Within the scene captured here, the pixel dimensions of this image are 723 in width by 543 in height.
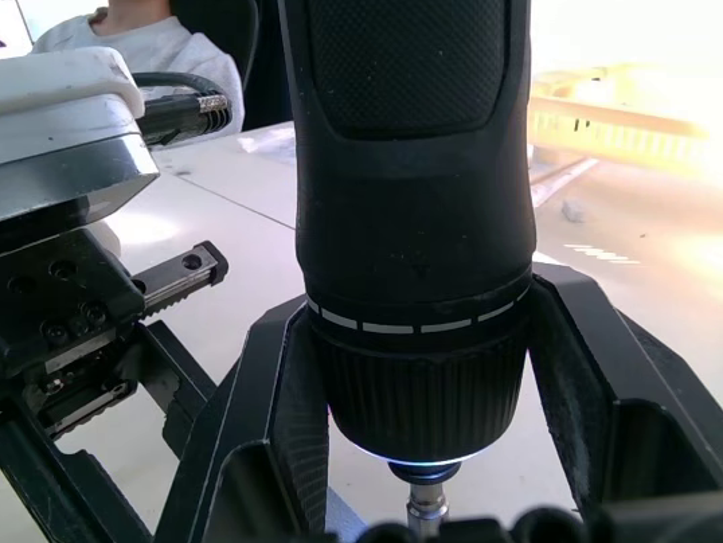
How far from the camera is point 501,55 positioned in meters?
0.07

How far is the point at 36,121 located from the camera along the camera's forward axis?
0.09 meters

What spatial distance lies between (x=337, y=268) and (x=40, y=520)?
0.09 m

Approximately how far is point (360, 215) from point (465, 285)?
0.02m

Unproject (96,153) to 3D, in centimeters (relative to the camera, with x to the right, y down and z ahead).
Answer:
(-4.7, -2.1, 9.3)

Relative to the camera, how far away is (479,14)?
0.06 m

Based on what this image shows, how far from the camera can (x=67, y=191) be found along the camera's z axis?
90mm

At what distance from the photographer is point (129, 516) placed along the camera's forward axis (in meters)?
0.12

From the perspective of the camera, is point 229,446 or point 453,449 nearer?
point 229,446

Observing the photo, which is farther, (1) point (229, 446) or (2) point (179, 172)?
(2) point (179, 172)

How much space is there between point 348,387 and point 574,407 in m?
0.03

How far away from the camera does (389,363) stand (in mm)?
77

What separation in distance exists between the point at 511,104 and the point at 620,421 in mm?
41

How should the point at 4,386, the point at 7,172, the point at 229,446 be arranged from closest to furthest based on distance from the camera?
the point at 229,446 < the point at 7,172 < the point at 4,386

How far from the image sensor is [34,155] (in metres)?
0.09

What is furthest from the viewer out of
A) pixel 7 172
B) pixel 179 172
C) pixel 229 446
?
pixel 179 172

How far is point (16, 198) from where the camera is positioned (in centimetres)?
8.5

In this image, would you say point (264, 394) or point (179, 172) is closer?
point (264, 394)

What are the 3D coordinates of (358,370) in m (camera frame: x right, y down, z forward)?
(0.000, 0.015, 0.080)

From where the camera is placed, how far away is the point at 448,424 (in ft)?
0.27

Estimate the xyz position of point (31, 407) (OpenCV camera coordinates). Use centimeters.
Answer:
(-8.1, 3.4, 12.9)

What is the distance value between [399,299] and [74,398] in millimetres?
112
